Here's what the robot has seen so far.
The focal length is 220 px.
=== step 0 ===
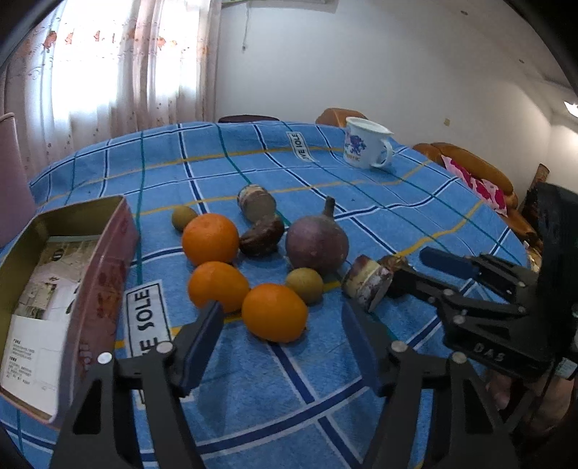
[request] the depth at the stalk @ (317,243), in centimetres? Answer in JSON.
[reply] {"answer_cm": 15.6}
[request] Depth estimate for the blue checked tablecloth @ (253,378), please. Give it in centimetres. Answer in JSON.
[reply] {"answer_cm": 11.0}
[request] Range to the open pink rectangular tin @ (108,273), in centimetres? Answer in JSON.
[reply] {"answer_cm": 12.2}
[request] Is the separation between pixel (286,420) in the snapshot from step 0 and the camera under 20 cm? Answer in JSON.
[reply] {"answer": true}
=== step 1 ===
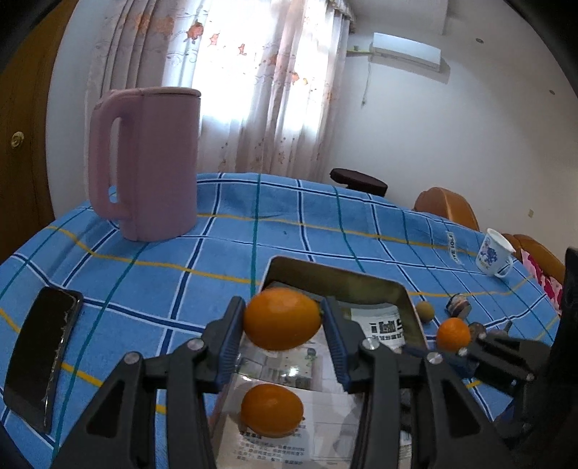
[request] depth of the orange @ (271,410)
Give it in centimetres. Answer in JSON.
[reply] {"answer_cm": 10.2}
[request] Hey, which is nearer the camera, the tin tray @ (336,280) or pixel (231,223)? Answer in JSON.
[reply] {"answer": "tin tray @ (336,280)"}
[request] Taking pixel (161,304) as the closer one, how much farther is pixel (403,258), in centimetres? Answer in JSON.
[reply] {"answer_cm": 17.2}
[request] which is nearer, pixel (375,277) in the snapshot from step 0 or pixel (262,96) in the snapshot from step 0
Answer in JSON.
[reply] {"answer": "pixel (375,277) in the snapshot from step 0"}
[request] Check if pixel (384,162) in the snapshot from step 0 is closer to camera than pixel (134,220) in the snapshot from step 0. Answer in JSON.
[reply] {"answer": false}
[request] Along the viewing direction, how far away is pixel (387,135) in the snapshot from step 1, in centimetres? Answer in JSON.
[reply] {"answer_cm": 208.6}
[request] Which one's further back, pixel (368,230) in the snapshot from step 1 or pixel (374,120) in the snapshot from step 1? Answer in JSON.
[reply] {"answer": "pixel (374,120) in the snapshot from step 1"}
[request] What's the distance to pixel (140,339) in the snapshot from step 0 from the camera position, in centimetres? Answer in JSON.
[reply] {"answer_cm": 11.5}
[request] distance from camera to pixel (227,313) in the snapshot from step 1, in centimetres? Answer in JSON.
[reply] {"answer_cm": 10.0}
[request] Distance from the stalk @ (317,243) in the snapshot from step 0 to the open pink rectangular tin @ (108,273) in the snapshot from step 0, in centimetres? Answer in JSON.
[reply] {"answer_cm": 15.5}
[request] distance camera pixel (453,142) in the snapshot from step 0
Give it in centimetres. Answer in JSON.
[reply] {"answer_cm": 204.8}
